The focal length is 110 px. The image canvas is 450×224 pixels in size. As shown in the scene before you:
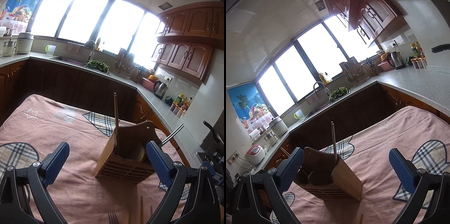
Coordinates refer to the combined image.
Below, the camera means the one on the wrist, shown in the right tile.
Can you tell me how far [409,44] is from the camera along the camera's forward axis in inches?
31.58

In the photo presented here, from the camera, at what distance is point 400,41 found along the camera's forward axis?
3.061ft

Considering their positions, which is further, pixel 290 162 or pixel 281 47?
pixel 281 47

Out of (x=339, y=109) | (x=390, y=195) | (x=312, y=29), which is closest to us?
(x=390, y=195)

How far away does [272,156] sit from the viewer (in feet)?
3.319

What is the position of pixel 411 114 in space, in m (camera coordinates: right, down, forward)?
(0.314, 0.006, 0.376)

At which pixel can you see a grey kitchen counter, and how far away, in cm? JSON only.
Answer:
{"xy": [429, 86], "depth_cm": 37.3}

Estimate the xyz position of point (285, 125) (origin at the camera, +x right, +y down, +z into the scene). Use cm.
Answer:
(-91.8, 22.8, 168.1)

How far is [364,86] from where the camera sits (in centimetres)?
119.1

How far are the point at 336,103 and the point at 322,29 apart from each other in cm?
158.2

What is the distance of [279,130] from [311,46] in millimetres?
1634

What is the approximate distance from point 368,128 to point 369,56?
165.6 cm

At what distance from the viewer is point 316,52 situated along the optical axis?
70.01 inches

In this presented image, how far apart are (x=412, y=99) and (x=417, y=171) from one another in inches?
22.73

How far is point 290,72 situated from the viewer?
1950 millimetres

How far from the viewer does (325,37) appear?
5.444 feet

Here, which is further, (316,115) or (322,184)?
(316,115)

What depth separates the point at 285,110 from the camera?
222.9cm
